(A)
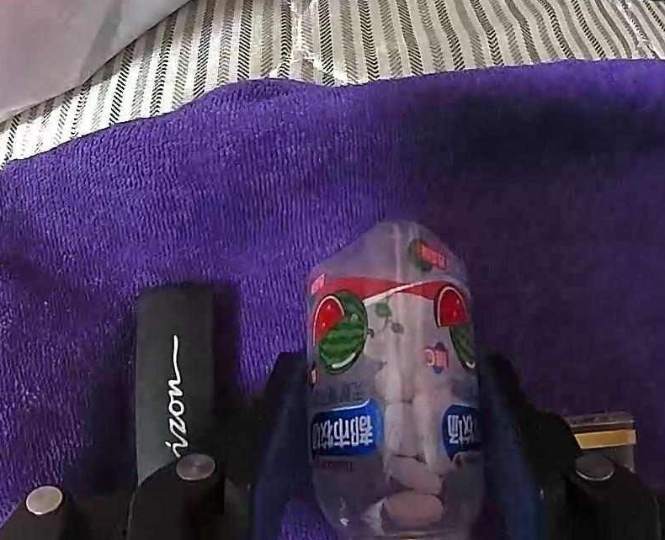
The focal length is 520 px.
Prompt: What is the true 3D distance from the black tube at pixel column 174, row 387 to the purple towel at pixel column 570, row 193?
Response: About 0.123 m.

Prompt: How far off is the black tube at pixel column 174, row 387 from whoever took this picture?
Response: About 0.117 m.

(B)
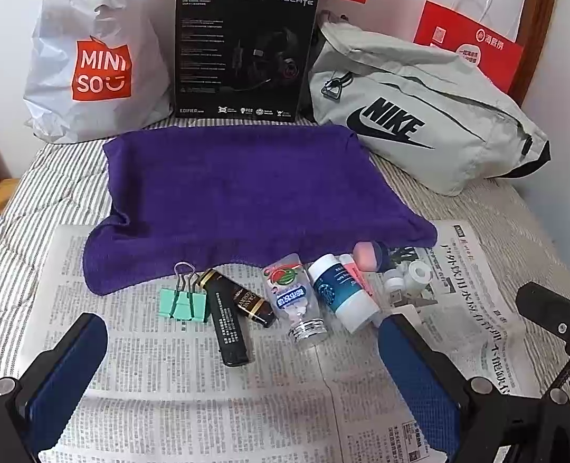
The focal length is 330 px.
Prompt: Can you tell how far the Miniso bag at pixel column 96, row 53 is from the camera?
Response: About 0.319 m.

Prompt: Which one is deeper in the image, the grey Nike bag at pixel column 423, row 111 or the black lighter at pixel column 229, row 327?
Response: The grey Nike bag.

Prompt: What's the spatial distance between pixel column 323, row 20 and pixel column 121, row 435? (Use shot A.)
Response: About 0.160 m.

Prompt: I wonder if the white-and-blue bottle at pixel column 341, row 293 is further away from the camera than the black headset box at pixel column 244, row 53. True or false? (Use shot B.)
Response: False.

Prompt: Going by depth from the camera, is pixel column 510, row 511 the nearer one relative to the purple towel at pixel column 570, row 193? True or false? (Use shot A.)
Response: True.

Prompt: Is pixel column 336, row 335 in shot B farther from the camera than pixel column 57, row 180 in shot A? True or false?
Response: True.

